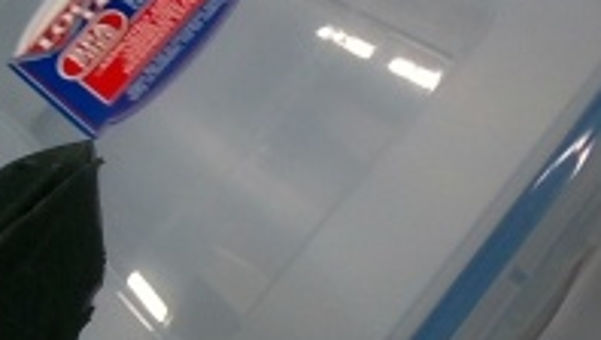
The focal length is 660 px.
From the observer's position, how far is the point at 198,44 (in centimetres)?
13.3

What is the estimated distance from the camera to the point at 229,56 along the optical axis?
128 millimetres

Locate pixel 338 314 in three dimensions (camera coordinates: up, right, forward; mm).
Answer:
(-22, 6, 99)

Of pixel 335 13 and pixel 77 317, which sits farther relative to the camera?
pixel 335 13

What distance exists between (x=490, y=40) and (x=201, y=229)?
0.191ft

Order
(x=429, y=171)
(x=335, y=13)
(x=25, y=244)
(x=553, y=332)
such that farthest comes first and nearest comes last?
1. (x=553, y=332)
2. (x=335, y=13)
3. (x=429, y=171)
4. (x=25, y=244)

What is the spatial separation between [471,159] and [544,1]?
0.101ft

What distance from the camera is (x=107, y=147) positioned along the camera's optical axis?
5.13 inches

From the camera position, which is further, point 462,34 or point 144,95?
point 144,95

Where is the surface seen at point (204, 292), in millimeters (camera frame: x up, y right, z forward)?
(-20, -16, 110)

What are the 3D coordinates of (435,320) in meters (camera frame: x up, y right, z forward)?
(-0.021, 0.019, 0.093)

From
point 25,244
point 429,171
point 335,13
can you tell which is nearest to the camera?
point 25,244

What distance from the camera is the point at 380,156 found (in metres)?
0.108

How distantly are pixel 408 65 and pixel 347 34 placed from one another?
0.046 feet

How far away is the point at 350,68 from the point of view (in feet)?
0.384

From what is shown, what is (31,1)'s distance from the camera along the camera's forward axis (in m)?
0.164

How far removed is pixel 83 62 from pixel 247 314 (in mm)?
72

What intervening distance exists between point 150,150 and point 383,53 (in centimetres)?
4.7

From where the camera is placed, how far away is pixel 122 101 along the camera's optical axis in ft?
0.439

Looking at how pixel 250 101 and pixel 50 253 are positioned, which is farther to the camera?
pixel 250 101

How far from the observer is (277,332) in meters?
0.102

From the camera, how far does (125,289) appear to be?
11.6 cm
